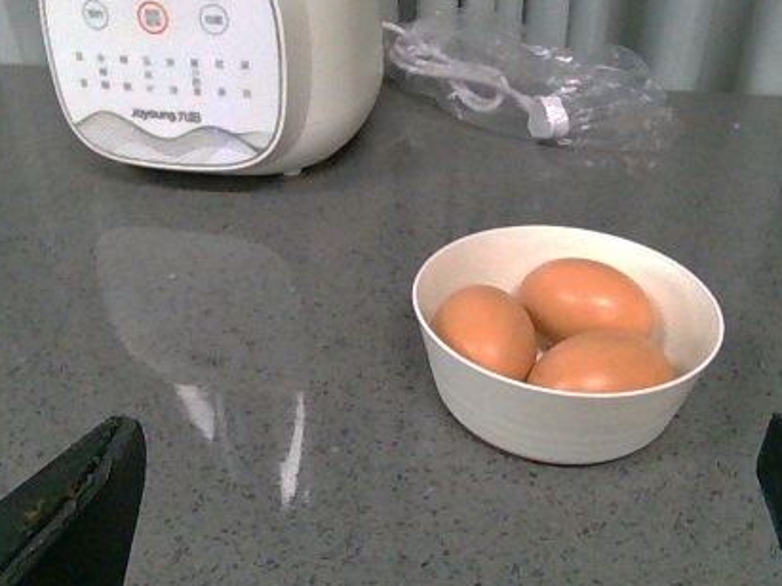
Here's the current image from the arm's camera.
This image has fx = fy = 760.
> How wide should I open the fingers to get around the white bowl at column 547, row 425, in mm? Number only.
107
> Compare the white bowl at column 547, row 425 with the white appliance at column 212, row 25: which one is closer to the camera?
white bowl
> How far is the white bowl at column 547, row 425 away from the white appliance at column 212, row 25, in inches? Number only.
11.4
